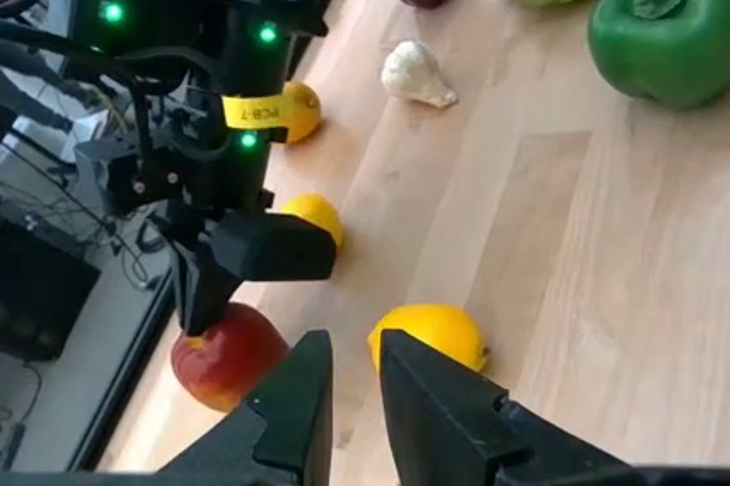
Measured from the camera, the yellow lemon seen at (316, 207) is four hundred thirty-eight millimetres away.
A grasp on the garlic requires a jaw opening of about forty-four millimetres.
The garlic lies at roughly four hundred fifty-four millimetres from the camera.
